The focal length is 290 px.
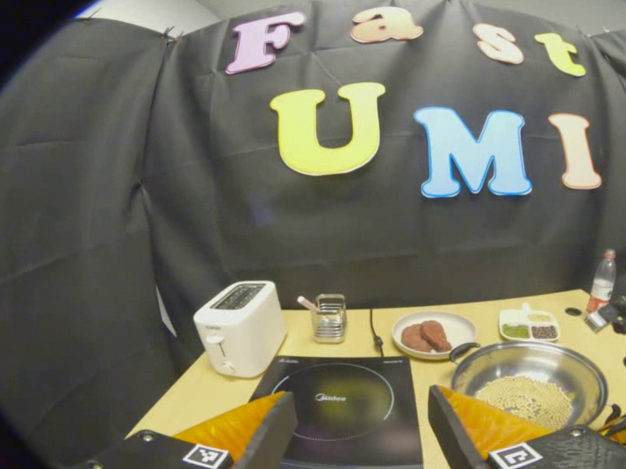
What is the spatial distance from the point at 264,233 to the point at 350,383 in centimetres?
58.3

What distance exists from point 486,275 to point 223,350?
0.819 metres

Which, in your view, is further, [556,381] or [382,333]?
[382,333]

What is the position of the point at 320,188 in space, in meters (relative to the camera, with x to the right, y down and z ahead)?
(0.018, -0.158, 0.832)

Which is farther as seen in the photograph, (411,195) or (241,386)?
(411,195)

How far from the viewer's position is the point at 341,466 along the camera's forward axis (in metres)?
0.245

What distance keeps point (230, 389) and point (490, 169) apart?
996 millimetres

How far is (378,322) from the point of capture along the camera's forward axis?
75.7 cm

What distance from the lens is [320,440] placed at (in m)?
0.302

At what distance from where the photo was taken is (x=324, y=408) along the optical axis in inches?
14.91

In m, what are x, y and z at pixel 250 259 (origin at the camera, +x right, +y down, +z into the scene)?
(-0.208, 0.092, 0.909)

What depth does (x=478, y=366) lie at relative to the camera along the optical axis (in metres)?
0.407

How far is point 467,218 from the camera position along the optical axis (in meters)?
0.767

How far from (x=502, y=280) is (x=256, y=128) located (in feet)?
3.279

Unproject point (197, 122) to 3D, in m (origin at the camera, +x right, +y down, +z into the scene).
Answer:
(-0.426, -0.451, 0.864)

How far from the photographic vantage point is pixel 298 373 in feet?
1.609

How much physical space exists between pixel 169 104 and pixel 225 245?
26.40 inches

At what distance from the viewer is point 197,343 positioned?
1007mm

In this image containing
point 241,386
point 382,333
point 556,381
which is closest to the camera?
point 556,381

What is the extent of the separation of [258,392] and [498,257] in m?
0.825

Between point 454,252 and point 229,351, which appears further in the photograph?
point 454,252

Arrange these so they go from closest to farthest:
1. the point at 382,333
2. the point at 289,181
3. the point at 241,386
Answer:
the point at 241,386 < the point at 382,333 < the point at 289,181

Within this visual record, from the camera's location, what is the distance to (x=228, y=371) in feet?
1.757
